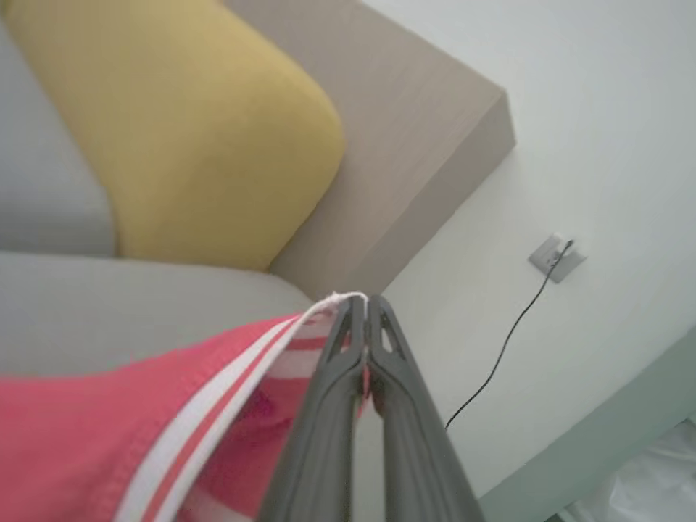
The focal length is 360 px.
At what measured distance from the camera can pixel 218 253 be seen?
698mm

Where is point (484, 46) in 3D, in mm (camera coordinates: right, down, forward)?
(366, -575, 946)

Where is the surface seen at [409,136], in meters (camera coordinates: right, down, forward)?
(0.126, -0.252, 0.723)

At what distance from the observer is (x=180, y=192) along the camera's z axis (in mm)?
574

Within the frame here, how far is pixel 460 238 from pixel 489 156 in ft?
0.695

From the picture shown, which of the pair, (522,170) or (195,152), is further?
(522,170)

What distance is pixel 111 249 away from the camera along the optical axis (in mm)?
599

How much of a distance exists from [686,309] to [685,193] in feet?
0.805

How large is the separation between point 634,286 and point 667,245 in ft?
0.354

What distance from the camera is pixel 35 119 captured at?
64.6 cm

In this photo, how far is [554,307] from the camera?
0.801 metres

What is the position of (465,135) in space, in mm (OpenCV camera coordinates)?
(226, -242, 681)

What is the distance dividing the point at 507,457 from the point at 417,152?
755 millimetres

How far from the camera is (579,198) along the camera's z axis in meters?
0.799

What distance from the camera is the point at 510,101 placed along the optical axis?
2.933ft

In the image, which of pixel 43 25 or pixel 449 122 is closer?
pixel 449 122

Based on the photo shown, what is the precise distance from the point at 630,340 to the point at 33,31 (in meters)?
1.565

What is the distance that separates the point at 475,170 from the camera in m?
0.822

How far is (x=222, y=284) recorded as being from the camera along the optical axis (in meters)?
0.591

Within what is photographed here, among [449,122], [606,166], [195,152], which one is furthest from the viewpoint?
[606,166]

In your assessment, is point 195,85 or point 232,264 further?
point 232,264

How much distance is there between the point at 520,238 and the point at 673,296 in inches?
13.06

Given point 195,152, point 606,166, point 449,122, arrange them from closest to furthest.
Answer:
point 195,152 → point 449,122 → point 606,166
